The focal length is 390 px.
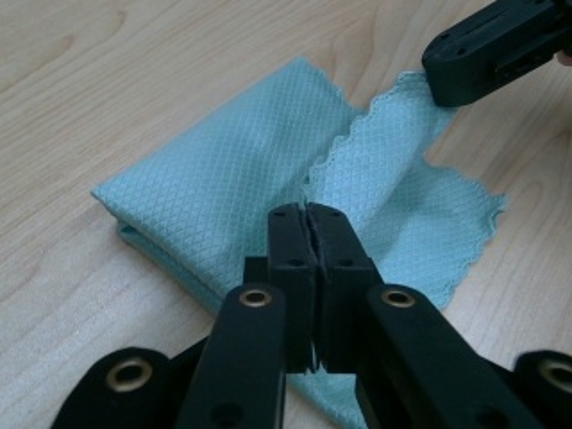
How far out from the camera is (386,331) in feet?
0.20

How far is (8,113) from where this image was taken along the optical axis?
164 millimetres

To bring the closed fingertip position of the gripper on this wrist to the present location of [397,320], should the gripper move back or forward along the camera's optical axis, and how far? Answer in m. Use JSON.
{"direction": "back", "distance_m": 0.050}

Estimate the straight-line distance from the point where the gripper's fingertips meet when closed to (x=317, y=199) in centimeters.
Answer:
1.5

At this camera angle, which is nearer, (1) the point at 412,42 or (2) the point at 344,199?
(2) the point at 344,199

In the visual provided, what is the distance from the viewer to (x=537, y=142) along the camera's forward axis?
213 millimetres

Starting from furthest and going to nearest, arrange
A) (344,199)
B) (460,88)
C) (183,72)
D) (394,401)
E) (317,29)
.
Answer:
(317,29), (183,72), (460,88), (344,199), (394,401)

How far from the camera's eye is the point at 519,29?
129 millimetres

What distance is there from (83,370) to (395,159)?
12.6cm

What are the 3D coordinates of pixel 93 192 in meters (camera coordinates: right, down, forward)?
(-0.061, -0.007, 0.120)

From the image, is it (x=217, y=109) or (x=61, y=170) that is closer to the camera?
(x=61, y=170)

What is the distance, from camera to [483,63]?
0.14 meters

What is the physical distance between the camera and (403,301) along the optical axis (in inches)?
2.80

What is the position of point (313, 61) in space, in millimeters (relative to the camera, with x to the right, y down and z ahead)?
(15, -84, 215)

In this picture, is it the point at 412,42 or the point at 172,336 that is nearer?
the point at 172,336

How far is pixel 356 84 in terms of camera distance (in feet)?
0.69

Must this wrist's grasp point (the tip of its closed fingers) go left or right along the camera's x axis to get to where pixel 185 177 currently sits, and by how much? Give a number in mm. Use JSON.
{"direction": "left", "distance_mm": 38}

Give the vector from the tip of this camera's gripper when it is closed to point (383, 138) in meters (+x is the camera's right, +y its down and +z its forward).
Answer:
(0.031, -0.035, 0.027)

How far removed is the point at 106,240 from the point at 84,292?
0.82 inches

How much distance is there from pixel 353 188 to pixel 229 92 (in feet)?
0.33

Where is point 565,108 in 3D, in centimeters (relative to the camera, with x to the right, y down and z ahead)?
(16.1, -6.2, 23.2)

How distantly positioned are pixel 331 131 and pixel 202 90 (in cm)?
6.7

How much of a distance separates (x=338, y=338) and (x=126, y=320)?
8.5 centimetres

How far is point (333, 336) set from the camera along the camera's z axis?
77 mm

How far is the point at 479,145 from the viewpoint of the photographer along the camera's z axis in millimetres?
204

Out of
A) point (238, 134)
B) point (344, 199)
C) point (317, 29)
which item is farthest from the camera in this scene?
point (317, 29)

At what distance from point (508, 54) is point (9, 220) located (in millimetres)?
188
